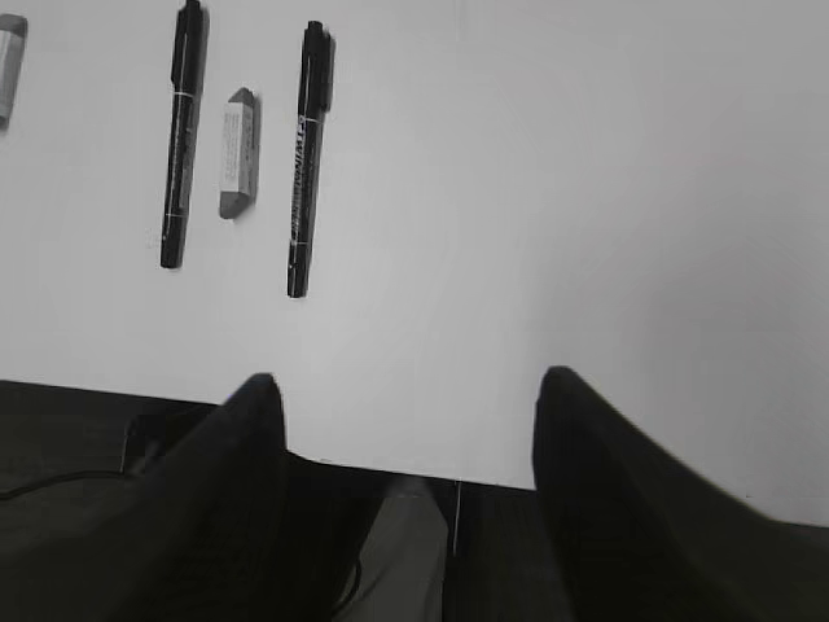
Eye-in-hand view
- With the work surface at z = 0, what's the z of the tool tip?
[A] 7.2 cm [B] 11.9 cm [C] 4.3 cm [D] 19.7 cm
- D
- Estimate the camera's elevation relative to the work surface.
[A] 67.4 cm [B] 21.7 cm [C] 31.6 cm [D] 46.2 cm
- C
